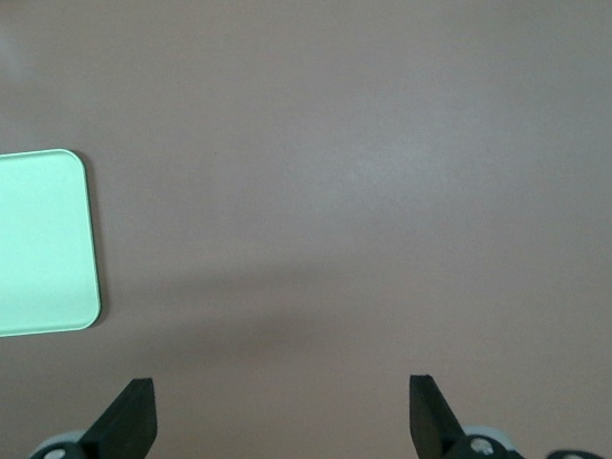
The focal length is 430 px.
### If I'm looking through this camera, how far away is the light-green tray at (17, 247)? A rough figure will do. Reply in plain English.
In camera coordinates, the light-green tray at (17, 247) has a depth of 0.64 metres.

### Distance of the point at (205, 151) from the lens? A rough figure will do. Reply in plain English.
Relative to the camera, the point at (205, 151) sits at a depth of 0.63 metres.

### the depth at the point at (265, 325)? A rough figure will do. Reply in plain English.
Seen from the camera, the point at (265, 325) lies at a depth of 0.64 metres.

